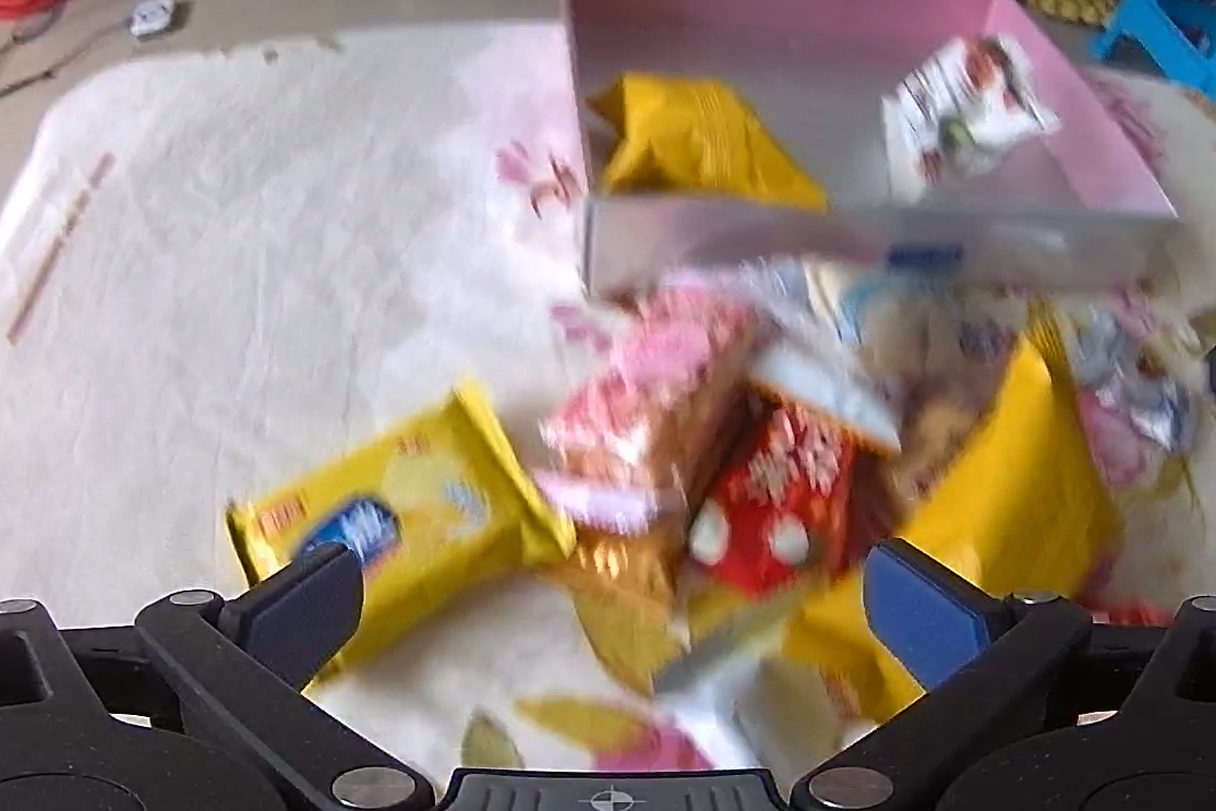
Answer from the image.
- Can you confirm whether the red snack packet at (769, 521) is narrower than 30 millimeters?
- Nope
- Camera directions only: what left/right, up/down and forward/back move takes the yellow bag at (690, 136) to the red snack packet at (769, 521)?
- Right: 19 millimeters, down: 119 millimeters and back: 36 millimeters
